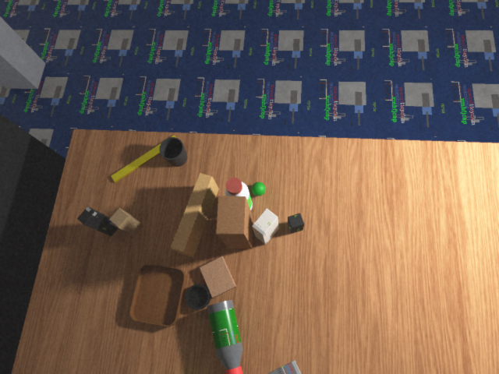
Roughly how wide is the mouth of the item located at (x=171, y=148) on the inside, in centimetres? 4.9 cm
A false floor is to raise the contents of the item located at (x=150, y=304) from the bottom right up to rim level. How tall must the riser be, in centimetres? 1.7 cm
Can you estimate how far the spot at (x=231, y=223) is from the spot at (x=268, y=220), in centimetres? 8.4 cm
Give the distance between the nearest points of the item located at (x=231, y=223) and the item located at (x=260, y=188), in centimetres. 4.6 cm
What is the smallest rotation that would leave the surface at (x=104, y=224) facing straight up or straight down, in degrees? 90°
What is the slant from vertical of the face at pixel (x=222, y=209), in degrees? 90°
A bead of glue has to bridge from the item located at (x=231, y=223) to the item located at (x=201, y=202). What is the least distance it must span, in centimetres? 4.6 cm
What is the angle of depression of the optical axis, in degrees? 71°
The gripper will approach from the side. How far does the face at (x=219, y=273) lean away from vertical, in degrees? 90°
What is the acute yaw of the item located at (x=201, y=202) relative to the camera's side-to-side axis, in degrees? 72°
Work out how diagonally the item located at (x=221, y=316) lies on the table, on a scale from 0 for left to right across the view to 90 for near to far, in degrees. 76°
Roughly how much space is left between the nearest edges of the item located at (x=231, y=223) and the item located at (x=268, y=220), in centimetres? 0.7 cm
